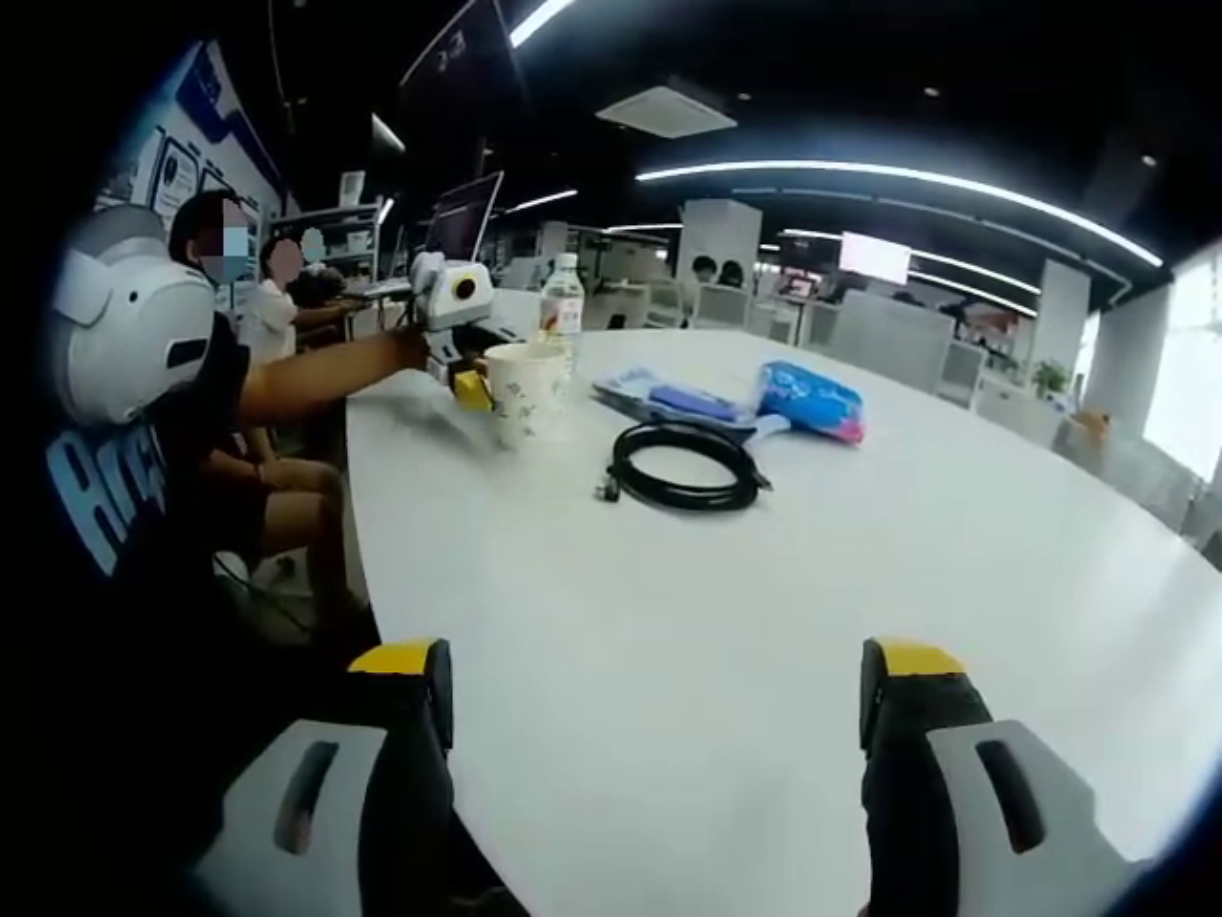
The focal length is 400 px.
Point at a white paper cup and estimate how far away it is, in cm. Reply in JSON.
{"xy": [527, 373], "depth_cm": 31.5}
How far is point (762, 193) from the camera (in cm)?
402.2
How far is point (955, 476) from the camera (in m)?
0.408
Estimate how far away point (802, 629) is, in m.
0.189
